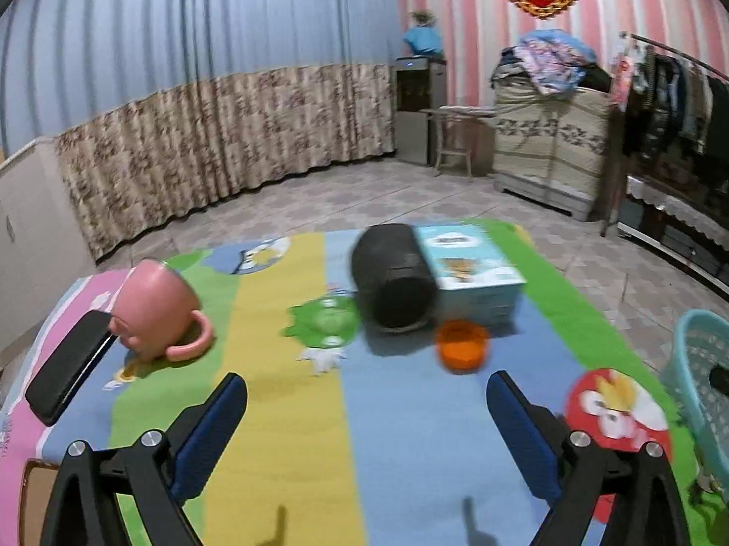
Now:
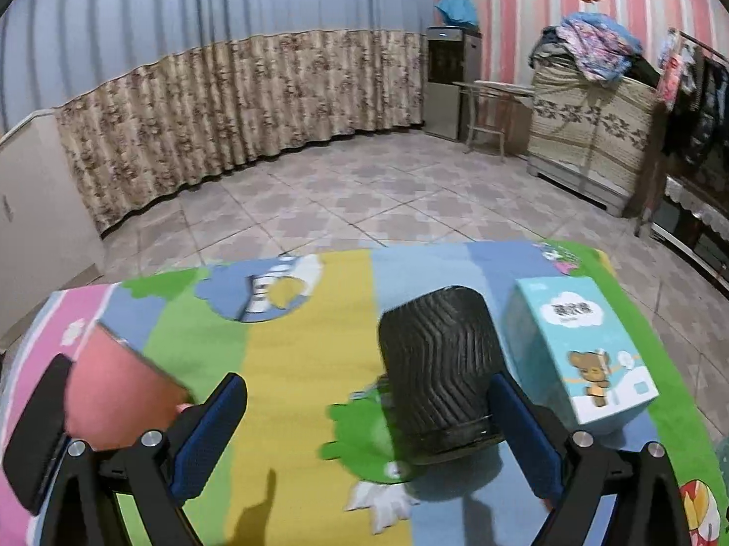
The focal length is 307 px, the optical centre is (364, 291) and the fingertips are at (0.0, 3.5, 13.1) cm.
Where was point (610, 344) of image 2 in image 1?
[480, 255]
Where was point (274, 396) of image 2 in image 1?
[255, 308]
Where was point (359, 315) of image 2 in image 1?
[314, 263]
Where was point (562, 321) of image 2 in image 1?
[443, 245]
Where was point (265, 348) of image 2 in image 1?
[251, 285]
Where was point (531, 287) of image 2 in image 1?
[423, 231]
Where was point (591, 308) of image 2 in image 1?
[469, 239]
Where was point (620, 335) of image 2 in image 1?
[492, 252]
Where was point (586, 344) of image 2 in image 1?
[459, 255]
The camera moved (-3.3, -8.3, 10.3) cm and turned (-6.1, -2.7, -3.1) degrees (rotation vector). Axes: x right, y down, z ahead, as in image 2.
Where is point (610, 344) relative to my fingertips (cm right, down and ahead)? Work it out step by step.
Same point in image 1: (480, 255)
Lens distortion: too large to triangulate
Estimated depth ≈ 13.6 cm
Right of the camera ≈ 14.6 cm
Down from the camera ≈ 3.1 cm
From the fingertips = (right, down, depth) - fingertips = (14.6, 3.1, 13.6) - (0.0, 3.5, 13.1) = (14.6, -0.4, 0.5) cm
If I closed now, would that point be between the fingertips? no
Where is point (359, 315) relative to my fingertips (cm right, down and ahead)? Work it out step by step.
Same point in image 1: (314, 263)
Lens distortion: small
Corrected for the turn = (314, 263) rotated by (6.1, 2.7, 3.1) degrees = (331, 228)
Parallax in y = 228 - 315 = -87 px
Pixels from centre = 228 - 291 = -63 px
Depth = (focal length × move down - pixels from centre × move ahead) / parallax = (307 × (-8.3) - (-63) × 10.3) / (-87) = (-2548.1 - (-648.9)) / (-87) = -1899.2 / (-87) = 21.8 cm
Right of the camera = (x - centre x) × depth / focal length = (359 - 364) × 21.8 / 307 = -0.4 cm
Down from the camera = (y - centre y) × depth / focal length = (315 - 291) × 21.8 / 307 = 1.7 cm
From the fingertips = (right, down, depth) - fingertips = (-0.4, 1.7, 21.8) - (0.0, 3.5, 13.1) = (-0.4, -1.8, 8.7) cm
If I closed now, would that point be between the fingertips? no
